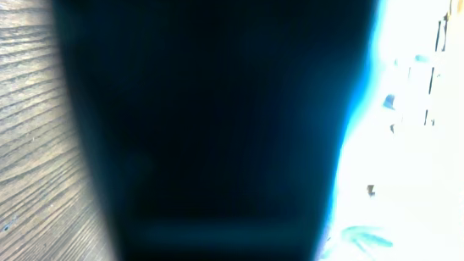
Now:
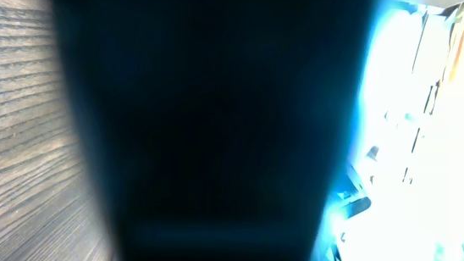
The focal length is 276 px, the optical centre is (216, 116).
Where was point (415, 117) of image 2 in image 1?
[426, 57]
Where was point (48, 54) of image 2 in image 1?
[47, 63]
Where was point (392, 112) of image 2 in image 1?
[402, 57]
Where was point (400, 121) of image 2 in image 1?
[411, 64]
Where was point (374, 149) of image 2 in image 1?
[390, 98]
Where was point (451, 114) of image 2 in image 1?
out of view
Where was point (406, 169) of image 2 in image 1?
[426, 111]
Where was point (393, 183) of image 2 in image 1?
[415, 128]
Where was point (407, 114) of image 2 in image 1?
[418, 56]
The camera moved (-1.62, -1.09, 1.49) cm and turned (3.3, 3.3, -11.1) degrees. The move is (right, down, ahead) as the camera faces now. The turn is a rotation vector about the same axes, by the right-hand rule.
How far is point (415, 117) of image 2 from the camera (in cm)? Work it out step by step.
In image 1: (426, 57)
Lens distortion: small
Corrected for the turn = (426, 57) rotated by (-3.3, -3.3, 11.1) degrees = (406, 113)
Shift in x = 406 − 415 = -9 px, too small to triangulate
Estimated depth ≈ 95.3 cm
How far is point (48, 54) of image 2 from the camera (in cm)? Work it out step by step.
In image 1: (47, 63)
Lens distortion: small
Corrected for the turn = (47, 63) rotated by (-3.3, -3.3, 11.1) degrees = (39, 44)
Shift in y = 44 − 54 = -10 px
Pixels from centre = 44 − 116 = -72 px
Depth = (focal length × move down − pixels from centre × move ahead) / shift = (276 × (-1.09) − (-72) × 1.49) / (-10) = (-300.84 − (-107.28)) / (-10) = -193.56 / (-10) = 19.4 cm
